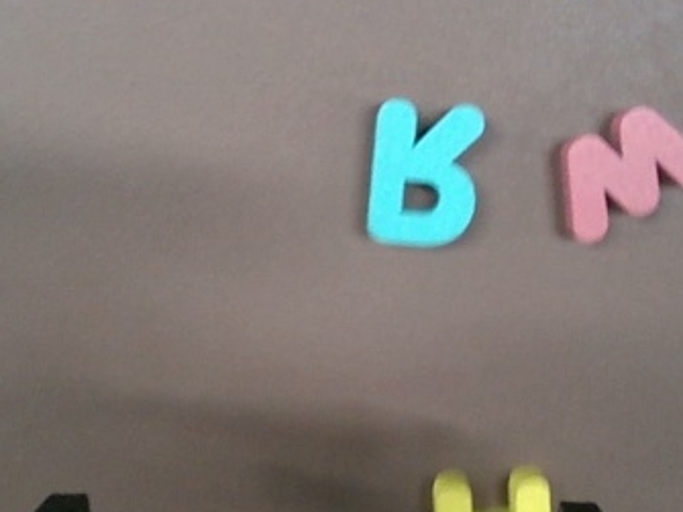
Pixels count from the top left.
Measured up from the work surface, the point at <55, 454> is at 0.00 m.
